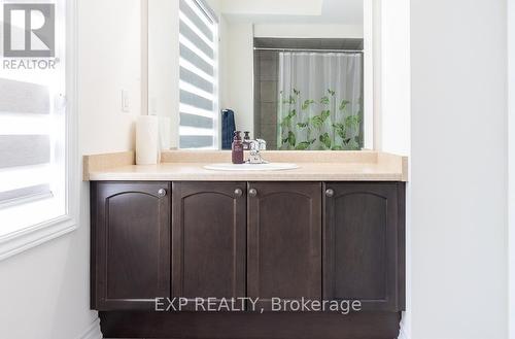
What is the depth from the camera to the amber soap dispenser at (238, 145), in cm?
244.7
